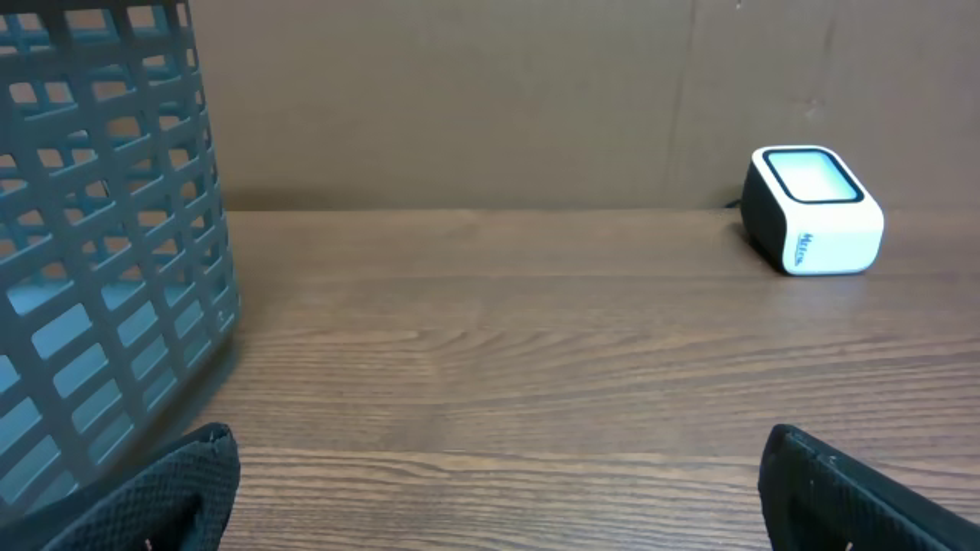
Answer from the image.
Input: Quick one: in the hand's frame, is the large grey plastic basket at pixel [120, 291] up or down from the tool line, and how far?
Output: 47 millimetres down
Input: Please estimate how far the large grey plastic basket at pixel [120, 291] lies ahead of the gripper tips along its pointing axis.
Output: 154 millimetres
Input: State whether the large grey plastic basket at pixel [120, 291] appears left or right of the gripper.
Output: left
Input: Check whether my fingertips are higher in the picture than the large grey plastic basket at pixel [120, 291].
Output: no
